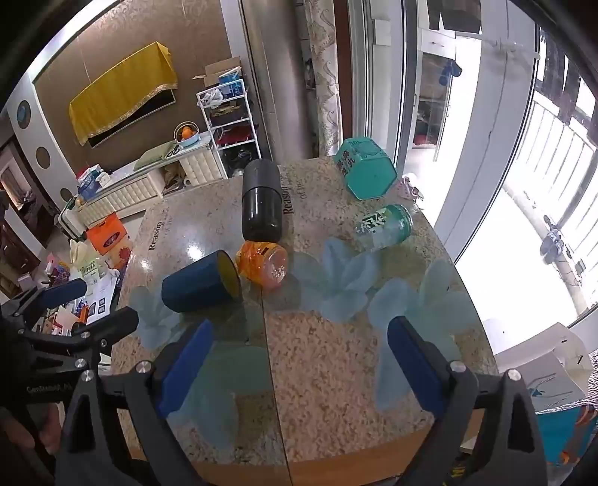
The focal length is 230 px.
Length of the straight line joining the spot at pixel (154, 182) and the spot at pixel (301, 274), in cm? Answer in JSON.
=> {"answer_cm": 186.8}
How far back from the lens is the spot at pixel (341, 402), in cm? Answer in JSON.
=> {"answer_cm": 24.5}
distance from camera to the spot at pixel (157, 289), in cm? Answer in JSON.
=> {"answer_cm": 37.5}
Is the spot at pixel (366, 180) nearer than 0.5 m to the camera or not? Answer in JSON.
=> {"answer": true}
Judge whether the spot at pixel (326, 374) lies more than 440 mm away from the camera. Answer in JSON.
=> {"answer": false}
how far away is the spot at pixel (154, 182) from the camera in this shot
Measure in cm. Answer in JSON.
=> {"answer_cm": 159.3}
